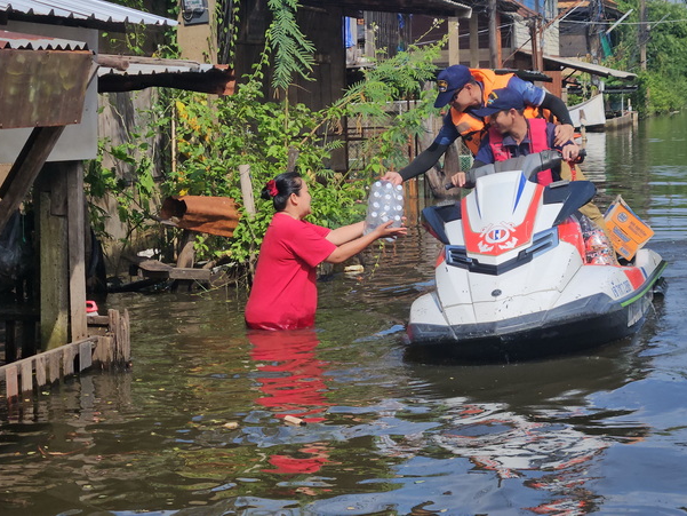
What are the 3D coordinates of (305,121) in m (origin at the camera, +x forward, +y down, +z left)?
(12.60, -1.44, 0.40)

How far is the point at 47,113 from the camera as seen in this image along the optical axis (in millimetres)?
5811

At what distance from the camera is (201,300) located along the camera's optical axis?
11.7m

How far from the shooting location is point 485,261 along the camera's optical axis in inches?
314

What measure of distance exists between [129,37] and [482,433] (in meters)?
8.42

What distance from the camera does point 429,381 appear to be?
7.75 metres

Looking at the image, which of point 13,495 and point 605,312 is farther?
point 605,312

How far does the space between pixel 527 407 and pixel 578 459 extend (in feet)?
3.56

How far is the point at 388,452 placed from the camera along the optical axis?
615 centimetres

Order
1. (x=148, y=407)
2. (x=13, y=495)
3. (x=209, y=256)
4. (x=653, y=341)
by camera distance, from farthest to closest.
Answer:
(x=209, y=256) → (x=653, y=341) → (x=148, y=407) → (x=13, y=495)

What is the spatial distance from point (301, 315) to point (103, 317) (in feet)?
5.48

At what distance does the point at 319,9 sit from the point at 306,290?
10684 millimetres

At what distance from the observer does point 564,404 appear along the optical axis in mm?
6964

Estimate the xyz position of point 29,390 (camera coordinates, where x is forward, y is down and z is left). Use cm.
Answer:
(753, 84, 198)

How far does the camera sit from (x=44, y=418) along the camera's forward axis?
7.14 m

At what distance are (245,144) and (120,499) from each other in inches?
295

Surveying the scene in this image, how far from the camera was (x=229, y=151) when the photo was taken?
12.4m

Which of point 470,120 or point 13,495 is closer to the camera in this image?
point 13,495

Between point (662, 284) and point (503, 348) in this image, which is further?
point (662, 284)

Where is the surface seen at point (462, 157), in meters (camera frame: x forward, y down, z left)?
(24.61, -2.08, -2.45)

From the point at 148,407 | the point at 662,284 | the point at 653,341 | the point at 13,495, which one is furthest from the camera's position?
the point at 662,284

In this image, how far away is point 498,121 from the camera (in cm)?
904

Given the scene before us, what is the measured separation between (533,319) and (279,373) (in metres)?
1.80
